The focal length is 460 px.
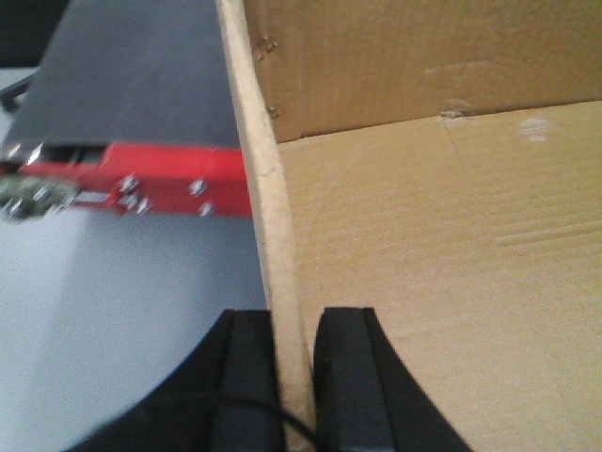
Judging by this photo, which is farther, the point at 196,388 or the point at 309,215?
the point at 309,215

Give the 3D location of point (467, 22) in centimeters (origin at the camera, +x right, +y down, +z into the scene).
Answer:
(10.7, -11.0, 28.0)

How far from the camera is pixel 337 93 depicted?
12.38 inches

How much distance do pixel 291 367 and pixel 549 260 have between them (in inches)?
10.57

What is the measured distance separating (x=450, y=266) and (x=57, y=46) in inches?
26.79

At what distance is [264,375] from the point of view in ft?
0.286

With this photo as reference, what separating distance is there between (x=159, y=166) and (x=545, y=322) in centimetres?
41.2

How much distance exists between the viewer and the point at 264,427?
0.076m

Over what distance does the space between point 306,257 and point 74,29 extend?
2.105 ft

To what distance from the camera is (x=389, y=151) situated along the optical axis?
339mm

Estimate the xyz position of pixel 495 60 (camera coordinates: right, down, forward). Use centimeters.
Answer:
(13.6, -9.6, 31.0)

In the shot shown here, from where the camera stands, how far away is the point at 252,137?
11.4cm

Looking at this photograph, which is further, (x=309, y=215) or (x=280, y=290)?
(x=309, y=215)

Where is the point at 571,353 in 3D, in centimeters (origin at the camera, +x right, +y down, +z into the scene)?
(16.5, 8.6, 27.4)

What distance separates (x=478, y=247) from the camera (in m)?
0.303

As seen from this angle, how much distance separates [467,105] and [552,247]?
114 millimetres

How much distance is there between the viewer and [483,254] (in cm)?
30.0

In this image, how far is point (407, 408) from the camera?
0.076 metres

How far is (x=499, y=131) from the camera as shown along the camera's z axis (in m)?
0.349

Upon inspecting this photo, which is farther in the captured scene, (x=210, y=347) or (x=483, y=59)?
(x=483, y=59)

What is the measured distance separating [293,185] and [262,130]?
0.714 ft
